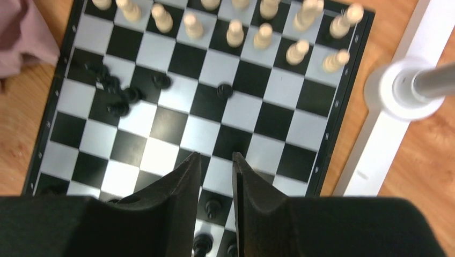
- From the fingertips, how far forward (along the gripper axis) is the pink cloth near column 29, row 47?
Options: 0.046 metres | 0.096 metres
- 0.096 metres
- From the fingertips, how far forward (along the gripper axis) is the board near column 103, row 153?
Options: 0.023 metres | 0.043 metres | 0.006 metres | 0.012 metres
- 0.043 metres
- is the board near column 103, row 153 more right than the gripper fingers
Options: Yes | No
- No
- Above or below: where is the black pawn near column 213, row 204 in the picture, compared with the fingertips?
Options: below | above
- below
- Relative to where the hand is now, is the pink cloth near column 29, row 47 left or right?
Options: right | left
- left
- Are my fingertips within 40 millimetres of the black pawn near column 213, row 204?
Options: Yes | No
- No
